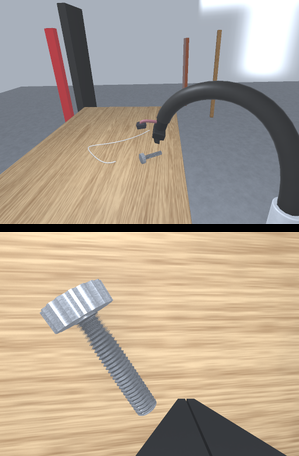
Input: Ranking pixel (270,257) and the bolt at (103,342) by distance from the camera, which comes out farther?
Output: pixel (270,257)
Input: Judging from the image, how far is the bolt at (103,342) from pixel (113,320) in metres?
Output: 0.034
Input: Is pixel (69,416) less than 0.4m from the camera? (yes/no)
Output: Yes
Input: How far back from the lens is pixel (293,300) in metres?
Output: 0.187
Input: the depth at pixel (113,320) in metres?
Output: 0.163
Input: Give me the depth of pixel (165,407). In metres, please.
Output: 0.186
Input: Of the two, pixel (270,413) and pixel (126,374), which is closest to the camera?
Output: pixel (126,374)
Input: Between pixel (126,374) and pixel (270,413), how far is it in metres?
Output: 0.178
